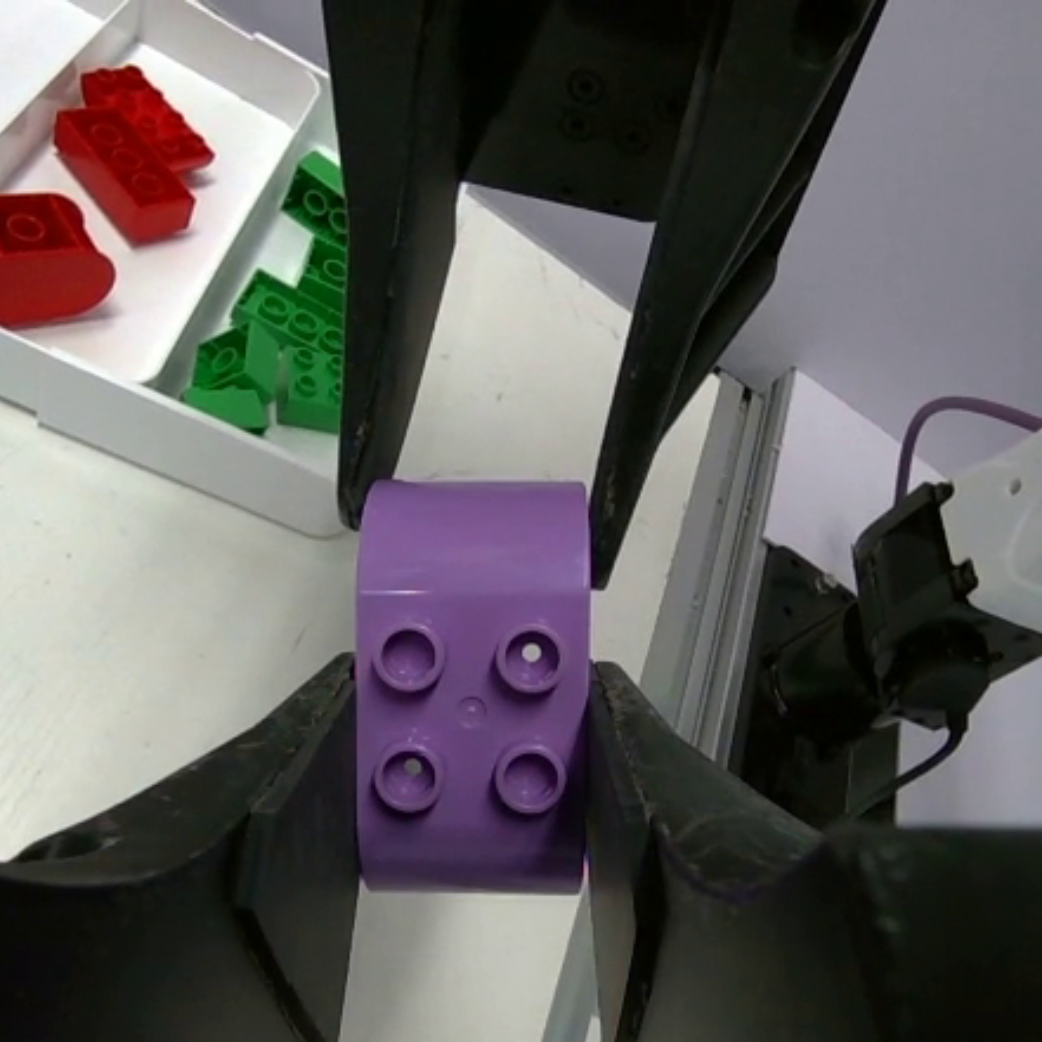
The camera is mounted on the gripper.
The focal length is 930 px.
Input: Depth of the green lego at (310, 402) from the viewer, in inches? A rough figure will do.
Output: 17 inches
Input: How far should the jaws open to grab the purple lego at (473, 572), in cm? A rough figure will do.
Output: 3 centimeters
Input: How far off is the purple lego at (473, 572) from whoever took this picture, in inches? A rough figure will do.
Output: 5 inches
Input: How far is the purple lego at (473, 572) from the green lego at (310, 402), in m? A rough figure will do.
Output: 0.31 meters
